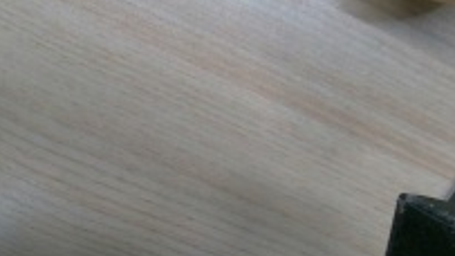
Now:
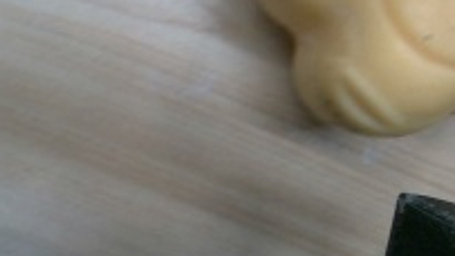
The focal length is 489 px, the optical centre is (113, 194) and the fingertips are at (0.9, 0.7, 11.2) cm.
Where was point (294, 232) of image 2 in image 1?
[382, 135]
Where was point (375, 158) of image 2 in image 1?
out of view
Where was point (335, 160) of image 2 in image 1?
[430, 55]
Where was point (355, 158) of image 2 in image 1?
[451, 54]
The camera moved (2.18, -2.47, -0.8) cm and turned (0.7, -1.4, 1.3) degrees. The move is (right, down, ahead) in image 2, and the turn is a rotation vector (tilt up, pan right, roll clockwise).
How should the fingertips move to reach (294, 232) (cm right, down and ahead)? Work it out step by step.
Same point in image 1: (382, 135)
Lens distortion: small
Corrected for the turn = (382, 135) rotated by (-0.7, 1.4, -1.3) degrees = (396, 134)
Shift in x = 396 - 294 = 102 px
Pixels from centre = 396 - 113 = 283 px
Depth = (focal length * move right - pixels from centre * move ahead) / shift = (489 * 2.18 - 283 * (-0.8)) / 102 = (1066.02 - (-226.4)) / 102 = 1292.42 / 102 = 12.7 cm
Right of the camera = (x - centre x) * depth / focal length = (294 - 113) * 12.7 / 489 = 4.7 cm
Down from the camera = (y - centre y) * depth / focal length = (232 - 194) * 12.7 / 489 = 1.0 cm
Offset = (right, down, depth) - fingertips = (4.7, 1.0, 12.7) - (0.9, 0.7, 11.2) = (3.8, 0.3, 1.5) cm
Is that point where the fingertips would close? maybe
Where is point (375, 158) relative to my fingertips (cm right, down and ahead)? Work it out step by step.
Same point in image 1: out of view, so can't triangulate
Depth: about 12.1 cm
Right of the camera = (x - centre x) * depth / focal length = (375 - 113) * 12.1 / 489 = 6.5 cm
Down from the camera = (y - centre y) * depth / focal length = (158 - 194) * 12.1 / 489 = -0.9 cm
Offset = (right, down, depth) - fingertips = (6.5, -0.9, 12.1) - (0.9, 0.7, 11.2) = (5.6, -1.6, 0.9) cm
Is that point where the fingertips would close? no
